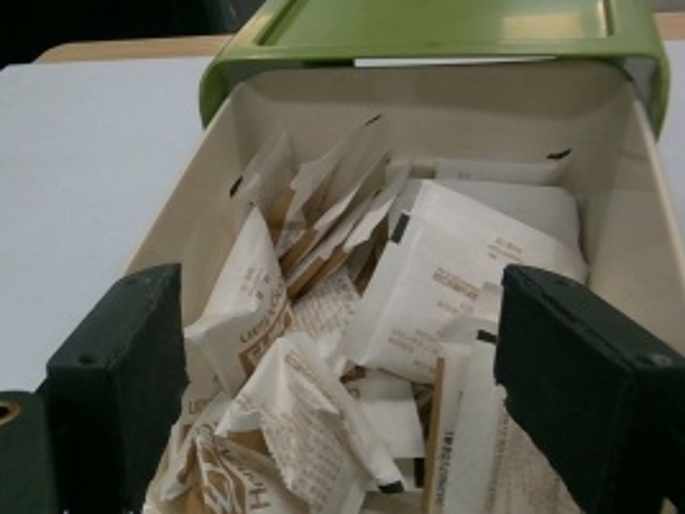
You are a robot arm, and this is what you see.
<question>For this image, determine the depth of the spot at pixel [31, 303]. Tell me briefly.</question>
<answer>Looks like 0.303 m.</answer>
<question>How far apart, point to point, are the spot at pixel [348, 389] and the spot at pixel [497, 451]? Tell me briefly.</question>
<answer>Roughly 0.049 m.</answer>
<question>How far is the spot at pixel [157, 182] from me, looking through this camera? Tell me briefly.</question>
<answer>0.375 m, roughly.</answer>
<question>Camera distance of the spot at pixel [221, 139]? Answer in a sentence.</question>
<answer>That's 0.192 m.</answer>
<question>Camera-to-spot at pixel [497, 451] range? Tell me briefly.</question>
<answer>Around 0.153 m.</answer>
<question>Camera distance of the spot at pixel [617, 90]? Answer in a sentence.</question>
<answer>That's 0.180 m.</answer>
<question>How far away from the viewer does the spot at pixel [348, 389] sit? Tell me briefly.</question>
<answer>Depth: 0.180 m.</answer>
